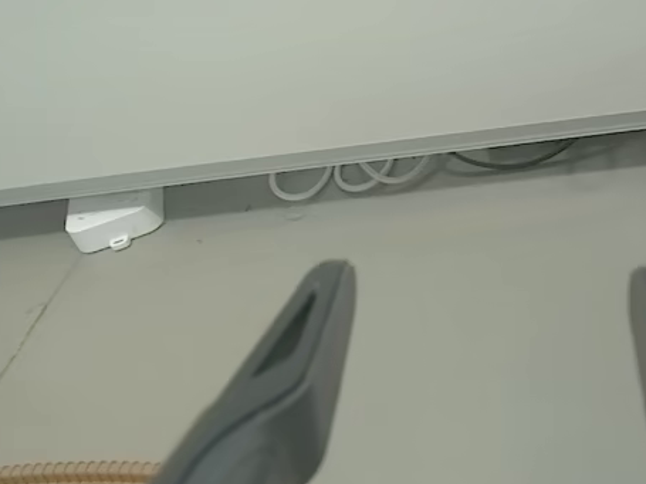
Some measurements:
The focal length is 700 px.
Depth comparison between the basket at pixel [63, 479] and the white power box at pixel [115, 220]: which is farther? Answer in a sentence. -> As for the basket at pixel [63, 479] and the white power box at pixel [115, 220], the farther away is the white power box.
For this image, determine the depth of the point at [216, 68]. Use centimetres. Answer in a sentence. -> The distance between the lens and the point at [216, 68] is 64.7cm.
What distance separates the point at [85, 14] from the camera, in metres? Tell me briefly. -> The point at [85, 14] is at a depth of 0.635m.
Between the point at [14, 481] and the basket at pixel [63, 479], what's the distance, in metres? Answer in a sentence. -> The point at [14, 481] and the basket at pixel [63, 479] sit about 0.027m from each other.
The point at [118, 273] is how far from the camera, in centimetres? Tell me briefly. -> The point at [118, 273] appears at a camera distance of 78.2cm.
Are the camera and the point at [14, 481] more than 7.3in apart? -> yes
